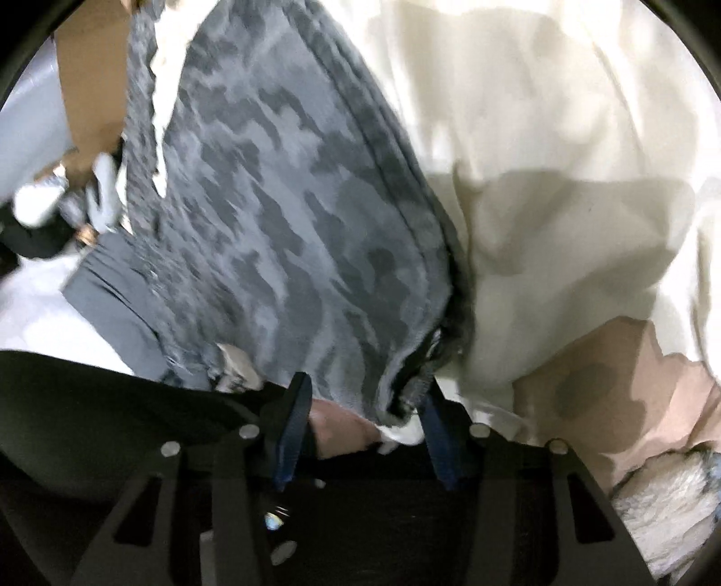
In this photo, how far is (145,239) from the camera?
0.689 metres

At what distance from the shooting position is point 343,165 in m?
0.116

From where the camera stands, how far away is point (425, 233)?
0.107m

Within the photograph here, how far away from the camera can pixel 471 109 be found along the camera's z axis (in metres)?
0.068

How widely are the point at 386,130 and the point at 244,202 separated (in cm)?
14.4

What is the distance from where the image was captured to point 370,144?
0.101 meters

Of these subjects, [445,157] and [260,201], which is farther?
[260,201]

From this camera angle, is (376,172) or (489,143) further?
(376,172)

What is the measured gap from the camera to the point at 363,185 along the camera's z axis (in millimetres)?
115

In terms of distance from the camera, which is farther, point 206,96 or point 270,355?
point 270,355

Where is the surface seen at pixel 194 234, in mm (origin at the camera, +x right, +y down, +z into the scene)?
(-229, -98, 328)

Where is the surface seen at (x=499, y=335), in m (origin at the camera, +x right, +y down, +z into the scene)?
(0.061, 0.013, 0.110)

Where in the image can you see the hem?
[405,387]

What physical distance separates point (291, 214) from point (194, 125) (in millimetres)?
148

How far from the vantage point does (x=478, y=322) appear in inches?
4.53

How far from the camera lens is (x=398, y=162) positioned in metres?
0.097

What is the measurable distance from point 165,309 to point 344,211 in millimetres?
946

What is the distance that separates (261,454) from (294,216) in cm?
13.6
